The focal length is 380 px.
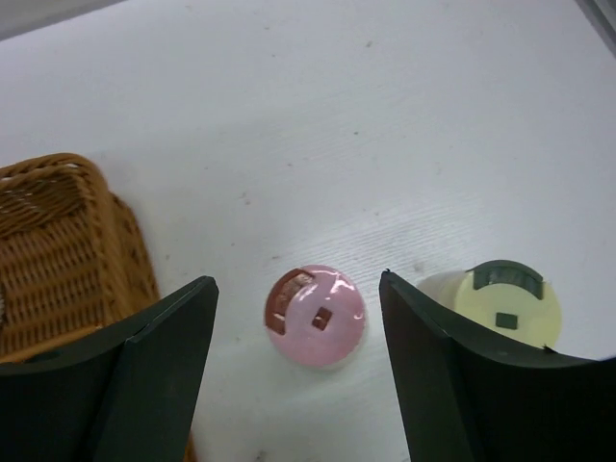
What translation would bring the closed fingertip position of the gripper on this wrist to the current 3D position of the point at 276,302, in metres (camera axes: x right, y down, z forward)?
(-0.010, 0.013, 0.028)

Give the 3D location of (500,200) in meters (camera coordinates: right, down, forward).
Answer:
(0.148, -0.026, 0.292)

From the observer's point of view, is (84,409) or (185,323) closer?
(84,409)

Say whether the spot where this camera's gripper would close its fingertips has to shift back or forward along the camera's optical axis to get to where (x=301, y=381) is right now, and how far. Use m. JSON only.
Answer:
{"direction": "forward", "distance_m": 0.117}

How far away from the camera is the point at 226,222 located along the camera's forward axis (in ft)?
0.989

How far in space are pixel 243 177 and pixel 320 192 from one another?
0.212 ft

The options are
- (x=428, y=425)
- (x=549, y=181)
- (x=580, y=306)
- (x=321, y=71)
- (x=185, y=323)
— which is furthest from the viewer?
(x=321, y=71)

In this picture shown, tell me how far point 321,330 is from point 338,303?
0.014 metres

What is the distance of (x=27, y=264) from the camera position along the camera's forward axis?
293 mm

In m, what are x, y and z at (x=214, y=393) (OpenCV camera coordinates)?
(-0.068, 0.113, 0.268)

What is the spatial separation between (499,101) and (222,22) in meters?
0.260

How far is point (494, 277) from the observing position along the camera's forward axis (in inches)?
6.78

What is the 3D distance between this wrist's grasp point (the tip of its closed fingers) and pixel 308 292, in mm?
29

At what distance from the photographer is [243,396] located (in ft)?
0.874

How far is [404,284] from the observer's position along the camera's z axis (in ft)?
0.421

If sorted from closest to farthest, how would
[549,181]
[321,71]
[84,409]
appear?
[84,409] → [549,181] → [321,71]

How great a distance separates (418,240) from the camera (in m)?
0.288

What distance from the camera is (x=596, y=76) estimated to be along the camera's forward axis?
31.7 cm

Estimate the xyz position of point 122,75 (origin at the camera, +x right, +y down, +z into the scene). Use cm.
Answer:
(-17.3, -14.7, 34.6)

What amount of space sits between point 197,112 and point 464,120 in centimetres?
22.8

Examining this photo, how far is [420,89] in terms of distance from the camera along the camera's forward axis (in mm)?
323

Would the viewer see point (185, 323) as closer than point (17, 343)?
Yes

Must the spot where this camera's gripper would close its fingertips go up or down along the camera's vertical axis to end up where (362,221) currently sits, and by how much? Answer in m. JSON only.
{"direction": "up", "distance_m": 0.029}

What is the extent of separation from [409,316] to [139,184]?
27.8 cm

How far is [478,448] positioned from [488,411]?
0.014 metres

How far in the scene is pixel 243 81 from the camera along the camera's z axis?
1.102 ft

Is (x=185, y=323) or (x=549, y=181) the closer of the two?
(x=185, y=323)
